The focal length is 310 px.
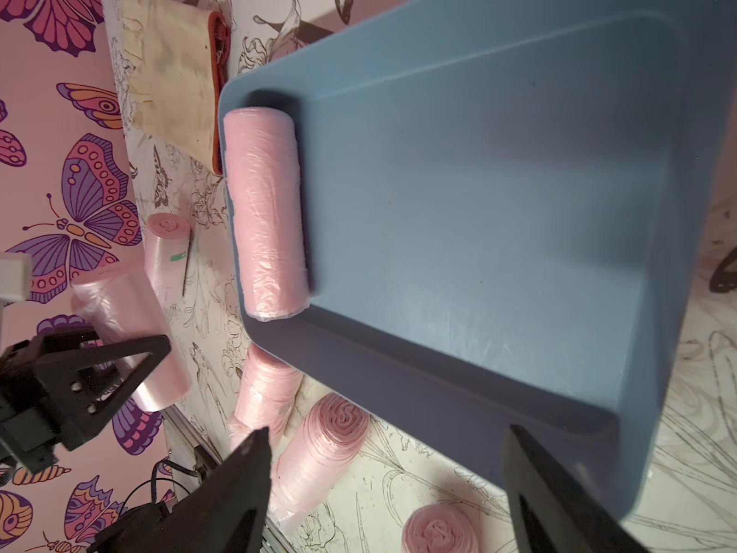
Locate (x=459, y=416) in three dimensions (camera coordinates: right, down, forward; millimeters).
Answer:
(50, 71, 168)

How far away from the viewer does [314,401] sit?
298 millimetres

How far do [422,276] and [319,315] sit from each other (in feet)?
0.366

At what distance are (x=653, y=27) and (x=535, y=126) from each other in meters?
0.045

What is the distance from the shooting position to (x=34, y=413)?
0.217m

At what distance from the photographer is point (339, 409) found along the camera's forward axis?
228 mm

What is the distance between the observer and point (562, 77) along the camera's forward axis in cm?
12.2

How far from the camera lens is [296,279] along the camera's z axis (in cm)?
24.1

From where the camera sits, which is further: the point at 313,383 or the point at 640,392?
the point at 313,383

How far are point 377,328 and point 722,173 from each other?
0.181m

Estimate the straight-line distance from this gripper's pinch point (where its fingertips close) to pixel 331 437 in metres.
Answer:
0.134

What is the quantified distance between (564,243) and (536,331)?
0.042 metres

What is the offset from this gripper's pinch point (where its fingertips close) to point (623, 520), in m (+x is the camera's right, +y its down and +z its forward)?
(0.081, 0.029, 0.007)

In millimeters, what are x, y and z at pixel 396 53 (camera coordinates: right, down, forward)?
(14, -103, 152)

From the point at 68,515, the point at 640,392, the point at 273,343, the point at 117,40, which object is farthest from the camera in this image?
the point at 68,515

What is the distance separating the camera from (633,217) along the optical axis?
11.5 cm

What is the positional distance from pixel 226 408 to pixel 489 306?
0.430 metres

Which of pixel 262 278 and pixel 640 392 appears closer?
pixel 640 392

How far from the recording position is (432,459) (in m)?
0.214

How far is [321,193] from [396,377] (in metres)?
0.133

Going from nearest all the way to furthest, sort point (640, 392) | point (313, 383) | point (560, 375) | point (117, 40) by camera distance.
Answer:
point (640, 392) < point (560, 375) < point (313, 383) < point (117, 40)

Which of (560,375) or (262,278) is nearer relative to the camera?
(560,375)

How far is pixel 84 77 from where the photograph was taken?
1.790 ft

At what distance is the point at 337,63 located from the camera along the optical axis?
171 mm

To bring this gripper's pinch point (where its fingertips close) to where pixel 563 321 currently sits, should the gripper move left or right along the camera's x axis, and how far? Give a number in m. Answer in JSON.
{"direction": "right", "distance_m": 0.084}

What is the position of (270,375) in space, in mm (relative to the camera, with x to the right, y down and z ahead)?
(-79, 75, 260)

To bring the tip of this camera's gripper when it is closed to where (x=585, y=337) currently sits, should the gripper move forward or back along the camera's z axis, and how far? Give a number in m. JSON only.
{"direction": "forward", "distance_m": 0.039}
